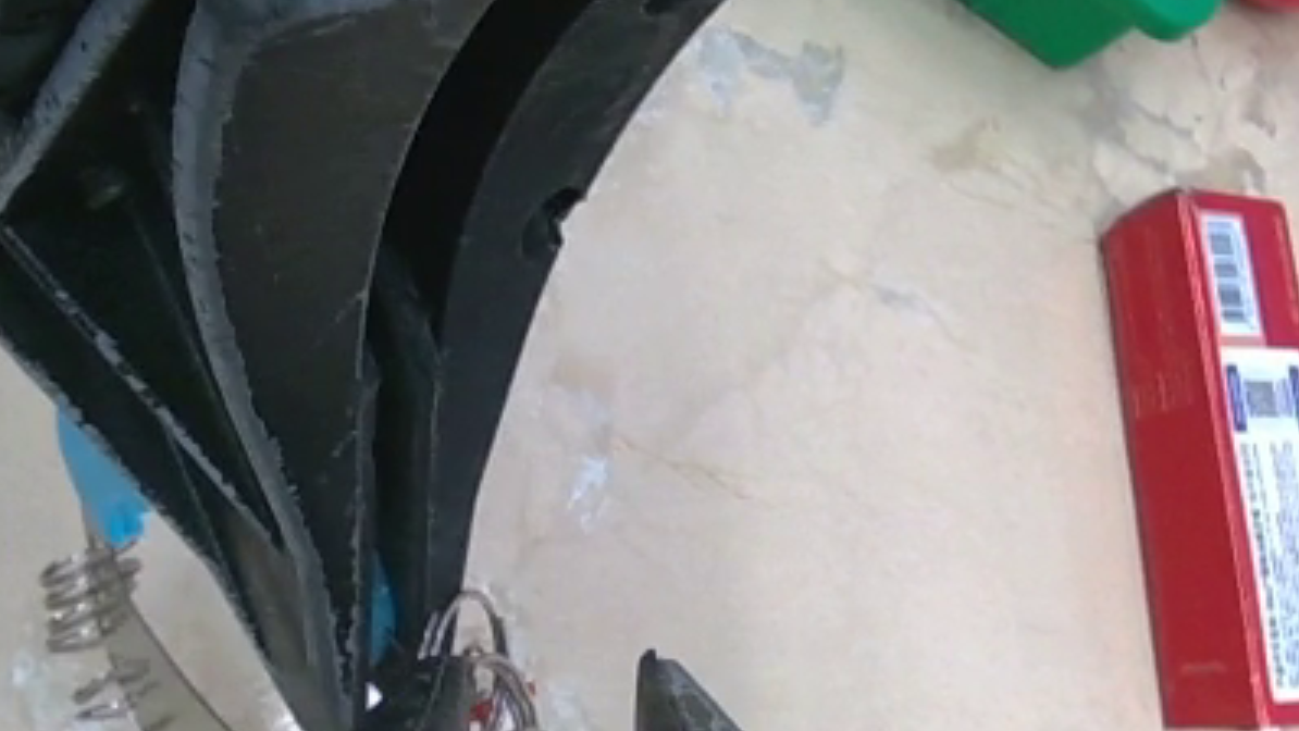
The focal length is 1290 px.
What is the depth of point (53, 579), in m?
0.347
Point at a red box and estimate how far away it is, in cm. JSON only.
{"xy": [1258, 637], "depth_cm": 41.8}
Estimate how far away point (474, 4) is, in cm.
9.1
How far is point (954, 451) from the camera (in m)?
0.444
